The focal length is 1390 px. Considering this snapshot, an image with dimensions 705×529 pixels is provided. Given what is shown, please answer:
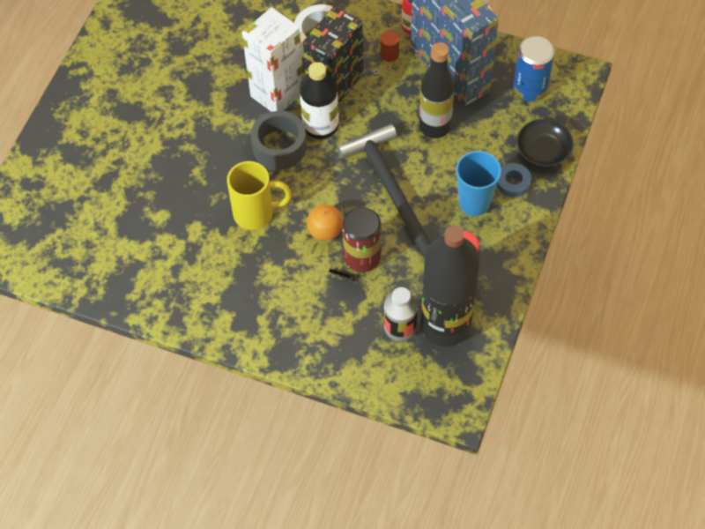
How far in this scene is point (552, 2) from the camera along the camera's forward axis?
3.849 metres

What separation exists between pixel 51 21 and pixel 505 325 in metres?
1.967

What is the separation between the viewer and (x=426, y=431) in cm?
232.2

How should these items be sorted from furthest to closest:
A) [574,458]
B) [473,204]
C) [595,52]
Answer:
1. [595,52]
2. [574,458]
3. [473,204]

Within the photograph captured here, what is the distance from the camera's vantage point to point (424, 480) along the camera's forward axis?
125.13 inches

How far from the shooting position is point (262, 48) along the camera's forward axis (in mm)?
2477

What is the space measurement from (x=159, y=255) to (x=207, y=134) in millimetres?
271

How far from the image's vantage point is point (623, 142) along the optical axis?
3.619 meters

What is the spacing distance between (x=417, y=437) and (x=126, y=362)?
72.2 cm

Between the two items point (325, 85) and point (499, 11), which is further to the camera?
point (499, 11)

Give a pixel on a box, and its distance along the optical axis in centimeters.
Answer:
(463,40), 249.3 centimeters

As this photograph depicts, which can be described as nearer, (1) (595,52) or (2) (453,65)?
(2) (453,65)

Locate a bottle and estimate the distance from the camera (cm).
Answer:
[319, 102], 250.7 cm

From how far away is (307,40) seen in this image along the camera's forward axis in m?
2.519

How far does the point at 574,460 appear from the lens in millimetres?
3195

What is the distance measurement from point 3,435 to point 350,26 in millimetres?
1368

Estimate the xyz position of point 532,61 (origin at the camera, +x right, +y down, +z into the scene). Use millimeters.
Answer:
(330, -372, 2539)

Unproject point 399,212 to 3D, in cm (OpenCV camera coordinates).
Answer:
(8.5, -9.3, 251.0)

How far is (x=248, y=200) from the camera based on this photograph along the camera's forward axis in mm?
2428
